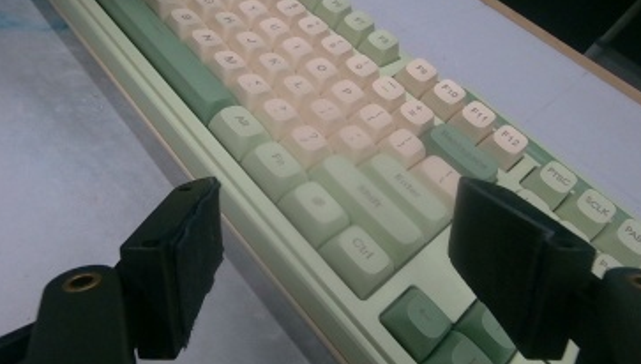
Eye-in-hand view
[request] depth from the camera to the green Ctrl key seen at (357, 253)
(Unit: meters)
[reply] 0.13 m
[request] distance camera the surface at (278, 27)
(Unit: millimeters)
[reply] 206 mm
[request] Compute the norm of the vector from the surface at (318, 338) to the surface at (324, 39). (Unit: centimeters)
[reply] 15 cm
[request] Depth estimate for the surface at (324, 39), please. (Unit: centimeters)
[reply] 20 cm
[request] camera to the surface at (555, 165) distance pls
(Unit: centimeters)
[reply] 18 cm
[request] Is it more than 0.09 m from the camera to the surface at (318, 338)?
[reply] yes
